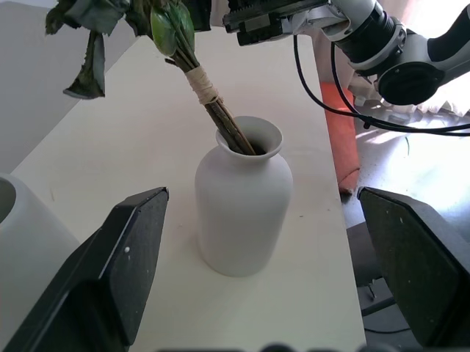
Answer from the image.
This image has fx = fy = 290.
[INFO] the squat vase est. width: 7.1 cm
